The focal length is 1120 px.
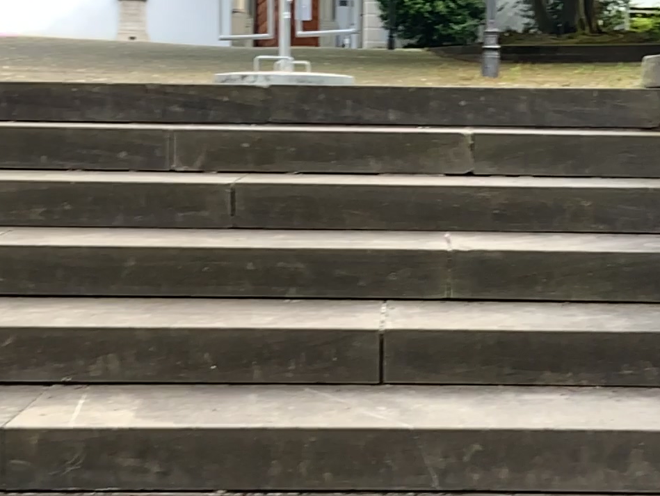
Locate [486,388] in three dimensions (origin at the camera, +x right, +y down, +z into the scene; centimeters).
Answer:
(36, 33, 259)

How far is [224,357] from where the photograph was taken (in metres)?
2.76

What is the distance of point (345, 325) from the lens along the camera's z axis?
2850 mm

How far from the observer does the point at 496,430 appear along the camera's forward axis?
244 cm

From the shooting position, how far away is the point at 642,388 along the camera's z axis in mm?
2575

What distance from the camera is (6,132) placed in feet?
12.9

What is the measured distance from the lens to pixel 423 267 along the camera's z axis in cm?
309

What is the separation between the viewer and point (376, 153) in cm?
367

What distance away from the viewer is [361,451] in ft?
8.01

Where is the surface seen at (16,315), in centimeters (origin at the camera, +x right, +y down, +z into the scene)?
(-81, 17, 297)

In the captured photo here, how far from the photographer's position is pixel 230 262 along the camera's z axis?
3.13m
